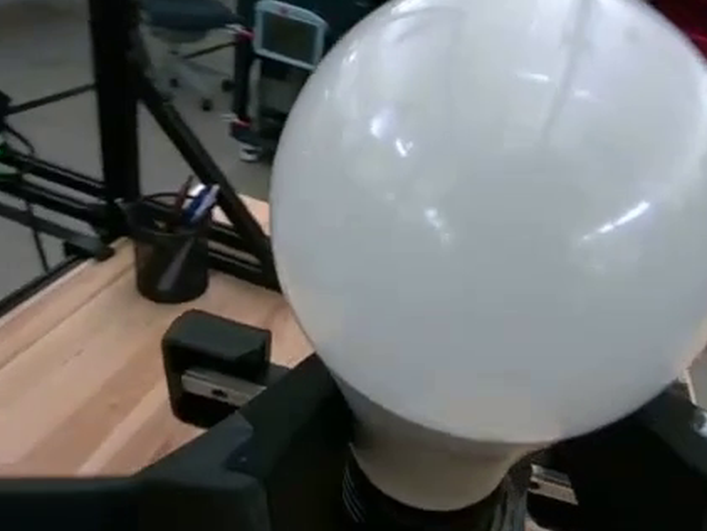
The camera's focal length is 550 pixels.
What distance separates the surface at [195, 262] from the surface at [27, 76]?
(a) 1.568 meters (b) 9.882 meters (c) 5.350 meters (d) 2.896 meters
(d) 2.896 meters
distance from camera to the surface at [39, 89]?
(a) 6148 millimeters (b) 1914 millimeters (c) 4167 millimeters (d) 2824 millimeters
(d) 2824 millimeters
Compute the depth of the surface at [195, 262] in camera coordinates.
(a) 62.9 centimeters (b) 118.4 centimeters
(a) 62.9 centimeters
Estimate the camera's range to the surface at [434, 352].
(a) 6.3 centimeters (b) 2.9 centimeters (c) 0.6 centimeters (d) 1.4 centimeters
(a) 6.3 centimeters
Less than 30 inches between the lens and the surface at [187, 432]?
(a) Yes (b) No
(a) Yes
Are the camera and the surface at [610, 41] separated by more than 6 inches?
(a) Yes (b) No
(b) No
